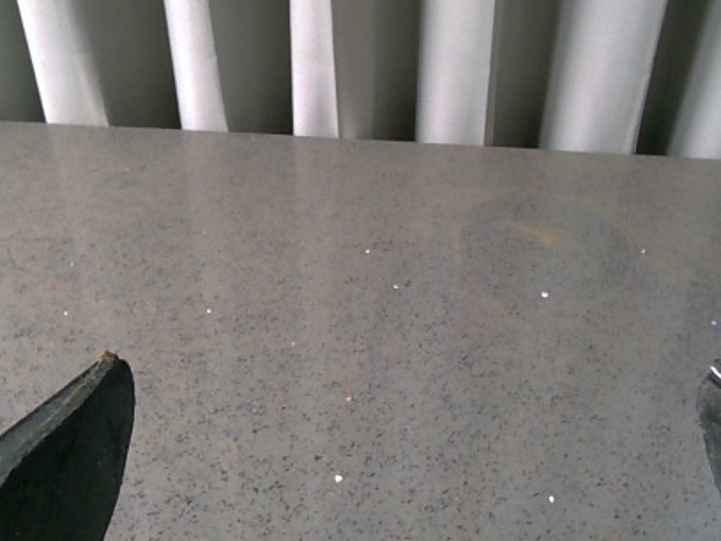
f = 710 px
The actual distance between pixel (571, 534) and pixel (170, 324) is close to 29 cm.
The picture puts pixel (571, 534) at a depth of 36 cm.
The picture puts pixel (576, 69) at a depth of 68 cm.
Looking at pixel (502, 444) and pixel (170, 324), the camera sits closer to pixel (502, 444).
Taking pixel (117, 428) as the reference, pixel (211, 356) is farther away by 37 cm.
